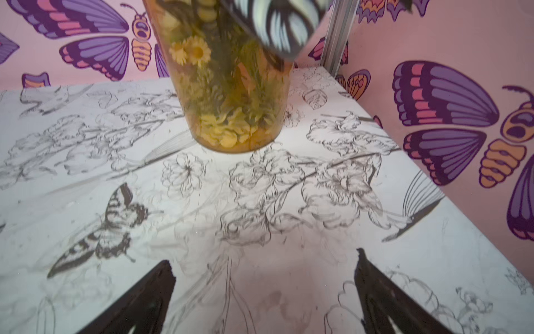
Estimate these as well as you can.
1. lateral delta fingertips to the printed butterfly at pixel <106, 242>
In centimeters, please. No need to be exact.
left: 15cm
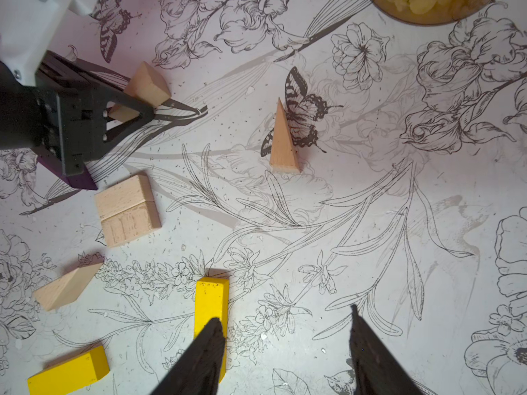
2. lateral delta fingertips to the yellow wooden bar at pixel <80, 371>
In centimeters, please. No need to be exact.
left: 22cm
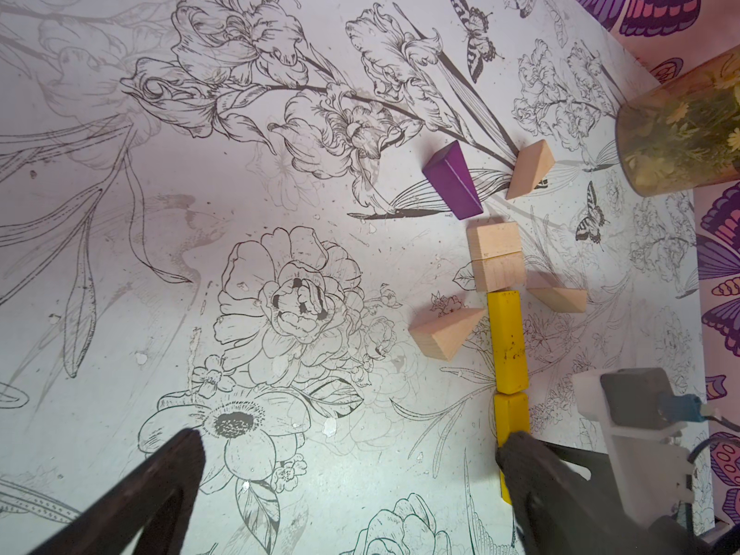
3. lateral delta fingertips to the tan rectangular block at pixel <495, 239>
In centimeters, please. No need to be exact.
right: 14cm
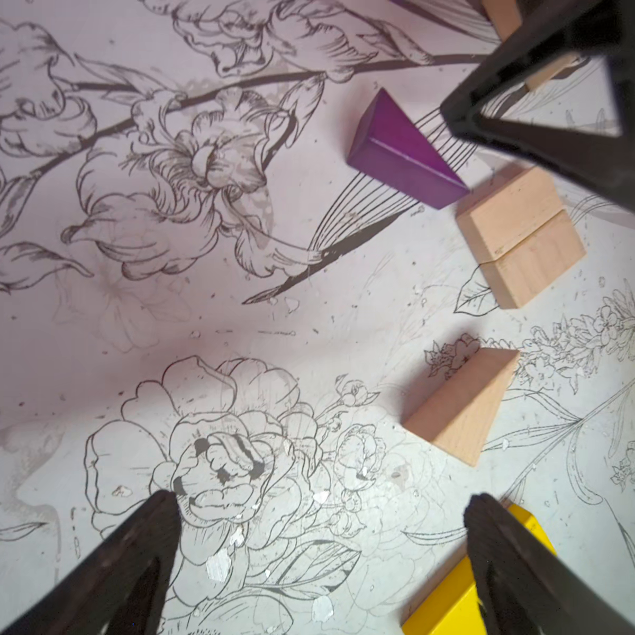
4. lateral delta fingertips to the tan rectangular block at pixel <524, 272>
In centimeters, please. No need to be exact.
right: 11cm
